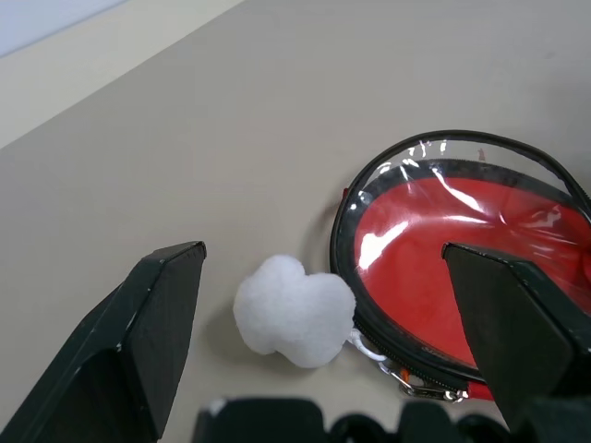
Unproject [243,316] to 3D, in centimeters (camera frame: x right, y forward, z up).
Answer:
(-2.4, 17.0, -4.3)

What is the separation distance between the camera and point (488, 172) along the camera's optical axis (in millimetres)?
231

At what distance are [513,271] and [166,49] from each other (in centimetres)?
50.4

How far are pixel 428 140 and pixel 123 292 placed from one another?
0.217 m

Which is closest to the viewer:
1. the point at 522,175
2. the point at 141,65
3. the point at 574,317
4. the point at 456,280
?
the point at 574,317

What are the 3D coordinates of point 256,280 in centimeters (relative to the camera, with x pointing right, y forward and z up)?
(-1.9, 17.3, -2.7)

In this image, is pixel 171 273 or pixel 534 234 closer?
pixel 171 273

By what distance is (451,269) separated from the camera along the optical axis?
102 millimetres

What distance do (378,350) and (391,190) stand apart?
0.102 meters

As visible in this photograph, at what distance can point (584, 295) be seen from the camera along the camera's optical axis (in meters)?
0.196

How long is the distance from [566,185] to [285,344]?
0.625 feet

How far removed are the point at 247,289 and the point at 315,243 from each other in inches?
2.84

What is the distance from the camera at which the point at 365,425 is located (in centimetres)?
6.3

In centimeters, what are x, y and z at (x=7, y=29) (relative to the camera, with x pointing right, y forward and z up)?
(-31.9, 39.6, 21.7)

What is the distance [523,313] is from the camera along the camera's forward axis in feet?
0.224

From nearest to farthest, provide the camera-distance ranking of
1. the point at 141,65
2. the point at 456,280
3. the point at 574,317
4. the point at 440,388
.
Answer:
the point at 574,317
the point at 456,280
the point at 440,388
the point at 141,65

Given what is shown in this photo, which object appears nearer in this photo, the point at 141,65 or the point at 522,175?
the point at 522,175

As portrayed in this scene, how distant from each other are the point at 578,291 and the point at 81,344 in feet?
0.783

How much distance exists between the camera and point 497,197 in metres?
0.229

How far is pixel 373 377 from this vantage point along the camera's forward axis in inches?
6.97

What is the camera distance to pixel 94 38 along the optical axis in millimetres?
429

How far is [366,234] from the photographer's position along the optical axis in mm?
220

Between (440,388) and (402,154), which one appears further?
(402,154)
